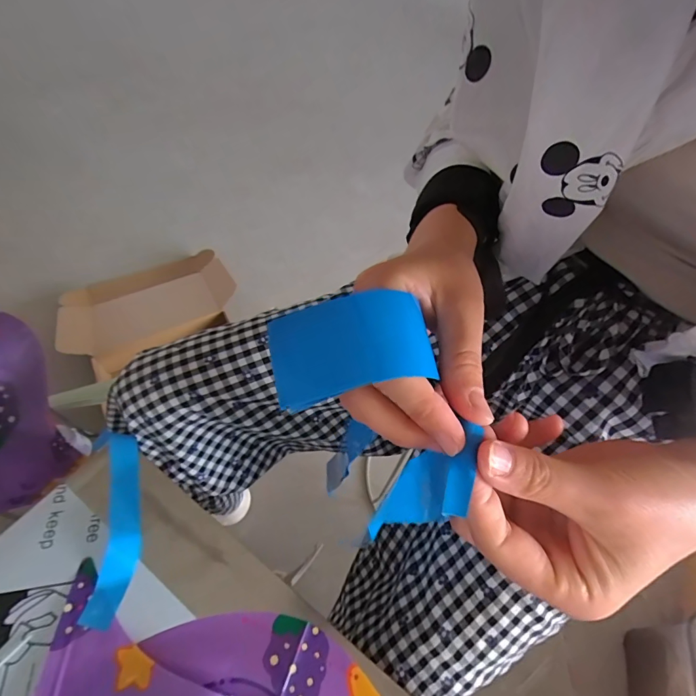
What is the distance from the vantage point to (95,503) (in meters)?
0.37

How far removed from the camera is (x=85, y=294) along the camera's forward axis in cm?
115.2

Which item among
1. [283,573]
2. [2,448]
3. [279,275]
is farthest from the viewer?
[279,275]

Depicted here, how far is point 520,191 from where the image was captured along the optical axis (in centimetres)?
22.1

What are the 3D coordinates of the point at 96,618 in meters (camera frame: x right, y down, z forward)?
(-0.206, 0.222, 0.316)

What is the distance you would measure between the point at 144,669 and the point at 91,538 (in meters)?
0.12

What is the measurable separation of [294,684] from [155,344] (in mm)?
903

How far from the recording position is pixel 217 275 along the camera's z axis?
1.30 meters

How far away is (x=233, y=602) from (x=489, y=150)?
0.40 metres

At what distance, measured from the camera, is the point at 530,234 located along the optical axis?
0.25m

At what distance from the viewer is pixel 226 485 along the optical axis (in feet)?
1.52

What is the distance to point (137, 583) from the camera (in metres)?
0.33

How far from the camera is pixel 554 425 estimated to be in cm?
18.3

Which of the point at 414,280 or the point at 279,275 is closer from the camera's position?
the point at 414,280

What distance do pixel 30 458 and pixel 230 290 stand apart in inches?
34.60

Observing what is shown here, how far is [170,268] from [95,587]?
1.09 metres

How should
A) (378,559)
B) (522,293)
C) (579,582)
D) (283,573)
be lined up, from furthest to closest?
(283,573) → (378,559) → (522,293) → (579,582)

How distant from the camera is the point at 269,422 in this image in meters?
0.43

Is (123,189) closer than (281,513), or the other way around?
(281,513)

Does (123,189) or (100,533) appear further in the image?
(123,189)

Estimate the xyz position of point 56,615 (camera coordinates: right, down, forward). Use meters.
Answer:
(-0.241, 0.221, 0.318)

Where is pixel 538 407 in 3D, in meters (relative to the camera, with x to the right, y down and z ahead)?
(0.165, 0.051, 0.333)

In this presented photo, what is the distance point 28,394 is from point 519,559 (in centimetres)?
65.4
